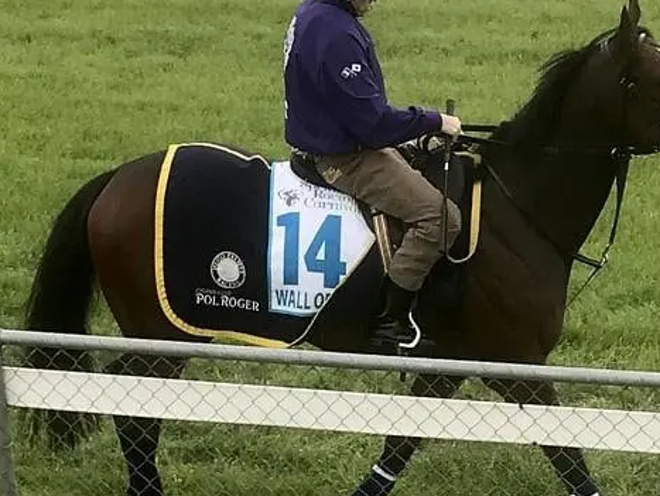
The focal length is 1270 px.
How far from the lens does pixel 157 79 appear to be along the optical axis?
13147mm

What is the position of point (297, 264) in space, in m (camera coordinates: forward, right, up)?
(5.16, -0.13, -0.07)

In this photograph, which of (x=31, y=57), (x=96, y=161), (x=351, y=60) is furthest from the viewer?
(x=31, y=57)

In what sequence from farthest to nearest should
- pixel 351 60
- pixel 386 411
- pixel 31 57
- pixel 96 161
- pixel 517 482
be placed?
1. pixel 31 57
2. pixel 96 161
3. pixel 517 482
4. pixel 351 60
5. pixel 386 411

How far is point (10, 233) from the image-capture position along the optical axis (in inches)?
349

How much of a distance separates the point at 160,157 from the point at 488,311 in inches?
59.7

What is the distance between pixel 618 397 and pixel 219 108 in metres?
6.39

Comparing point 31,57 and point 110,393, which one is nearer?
point 110,393

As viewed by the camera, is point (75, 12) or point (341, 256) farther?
point (75, 12)

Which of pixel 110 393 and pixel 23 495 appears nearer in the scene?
pixel 110 393

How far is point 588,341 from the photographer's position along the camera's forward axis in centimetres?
730

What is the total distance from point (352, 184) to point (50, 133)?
22.0 feet

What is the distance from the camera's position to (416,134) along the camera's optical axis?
4990mm

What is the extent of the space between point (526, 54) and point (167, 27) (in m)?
4.29

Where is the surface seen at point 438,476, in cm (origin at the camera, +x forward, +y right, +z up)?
(580, 50, -105)

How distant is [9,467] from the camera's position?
4053 mm

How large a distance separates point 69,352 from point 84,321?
0.26 meters

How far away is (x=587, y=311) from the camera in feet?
25.1

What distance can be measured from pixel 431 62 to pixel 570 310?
21.1 ft

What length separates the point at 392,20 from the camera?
50.4 feet

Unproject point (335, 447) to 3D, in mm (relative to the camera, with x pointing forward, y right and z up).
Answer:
(6113, 27, -958)

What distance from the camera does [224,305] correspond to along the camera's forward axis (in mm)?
5248

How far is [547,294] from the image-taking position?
527cm
